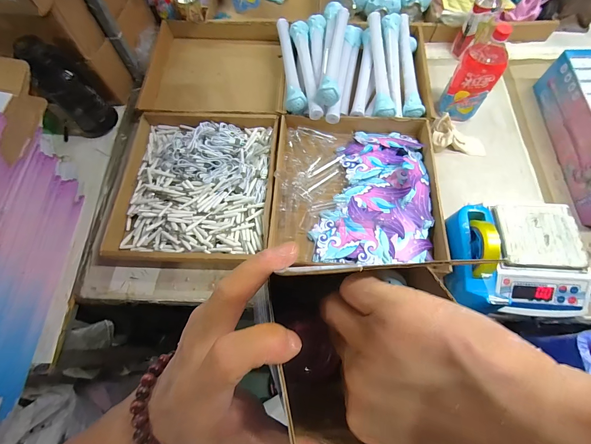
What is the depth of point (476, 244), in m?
0.513
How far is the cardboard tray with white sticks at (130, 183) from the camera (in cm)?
67.8
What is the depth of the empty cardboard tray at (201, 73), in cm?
83.5
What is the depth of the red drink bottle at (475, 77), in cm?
67.9
